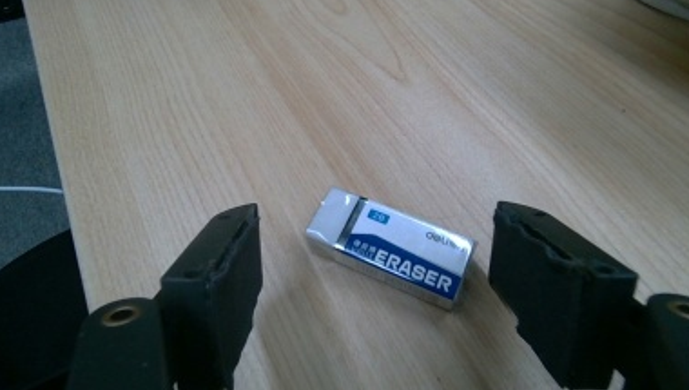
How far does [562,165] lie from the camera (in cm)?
12.3

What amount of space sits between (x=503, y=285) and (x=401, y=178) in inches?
1.83

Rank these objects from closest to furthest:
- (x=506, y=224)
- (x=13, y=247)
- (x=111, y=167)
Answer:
(x=506, y=224) < (x=111, y=167) < (x=13, y=247)

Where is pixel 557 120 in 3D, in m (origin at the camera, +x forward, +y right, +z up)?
(0.132, 0.071, 0.025)

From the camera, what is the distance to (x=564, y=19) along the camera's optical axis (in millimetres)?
157

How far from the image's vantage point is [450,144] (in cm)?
13.1

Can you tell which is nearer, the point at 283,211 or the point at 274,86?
the point at 283,211

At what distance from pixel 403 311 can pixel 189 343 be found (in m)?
0.058

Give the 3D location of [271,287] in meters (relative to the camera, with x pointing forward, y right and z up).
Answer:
(0.110, -0.021, -0.026)

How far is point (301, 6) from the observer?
175mm

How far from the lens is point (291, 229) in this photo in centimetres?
11.9

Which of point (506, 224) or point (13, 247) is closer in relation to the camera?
point (506, 224)

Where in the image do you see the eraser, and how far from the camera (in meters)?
(392, 247), 0.102 meters

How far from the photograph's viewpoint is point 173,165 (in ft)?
0.443

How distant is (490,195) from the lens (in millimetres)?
120

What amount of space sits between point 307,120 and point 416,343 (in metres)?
0.082

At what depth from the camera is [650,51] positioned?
0.476ft

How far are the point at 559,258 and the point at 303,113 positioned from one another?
0.099 meters
